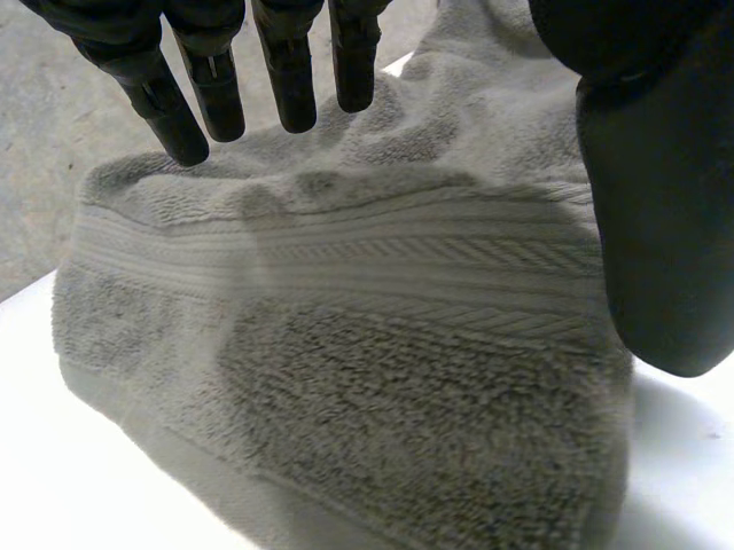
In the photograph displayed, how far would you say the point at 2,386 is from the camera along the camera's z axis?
0.337 metres

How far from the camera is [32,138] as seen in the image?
556 mm

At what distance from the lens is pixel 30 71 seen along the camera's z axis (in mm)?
539

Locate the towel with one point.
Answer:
[345,379]

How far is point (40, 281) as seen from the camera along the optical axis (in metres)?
0.567

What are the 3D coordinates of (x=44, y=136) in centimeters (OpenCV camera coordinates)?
(-40.8, -17.9, 56.1)

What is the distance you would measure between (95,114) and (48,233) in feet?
0.553

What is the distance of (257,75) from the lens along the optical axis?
0.670 meters

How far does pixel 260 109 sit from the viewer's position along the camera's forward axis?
2.245 ft

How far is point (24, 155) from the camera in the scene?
55.6 centimetres

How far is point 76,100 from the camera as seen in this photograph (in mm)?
568

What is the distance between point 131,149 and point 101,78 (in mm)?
92

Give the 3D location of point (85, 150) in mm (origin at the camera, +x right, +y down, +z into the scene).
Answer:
(-371, -169, 586)

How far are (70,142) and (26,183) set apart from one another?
2.92 inches

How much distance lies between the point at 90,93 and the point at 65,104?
0.032m
